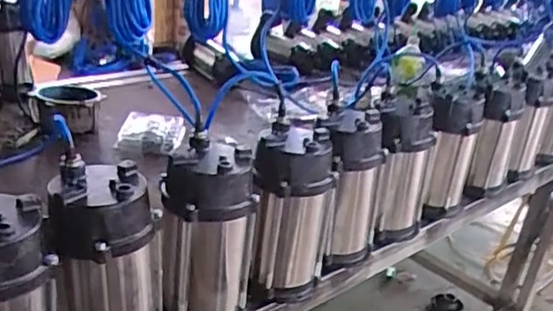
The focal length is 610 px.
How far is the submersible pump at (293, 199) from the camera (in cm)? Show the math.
Endpoints: (288, 121), (285, 301)
Physical size ~ 27.8 cm
Size in pixels = sqrt((288 - 285)**2 + (301 - 121)**2) = 180 px
Depth = focal length * physical size / size in pixels = 610 * 27.8 / 180 = 94.2 cm
